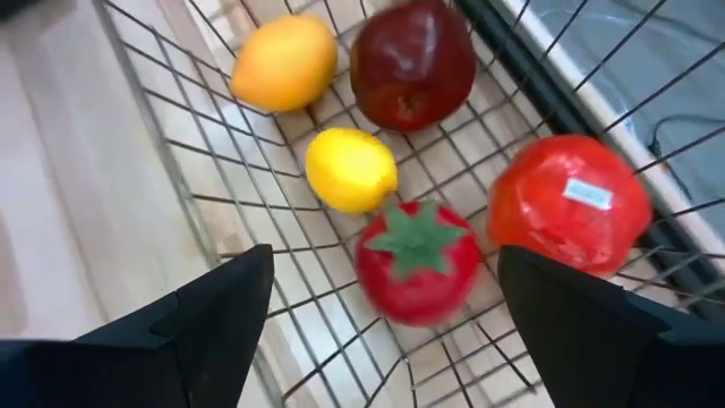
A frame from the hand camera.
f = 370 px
[INFO] estimated depth of the red stickered fruit at pixel x=571, y=204: 0.18 m
[INFO] point x=62, y=39 distance from lens: 0.33 m
[INFO] point-to-point distance the red stickered fruit at pixel x=571, y=204–the red tomato at pixel x=418, y=263: 0.08 m
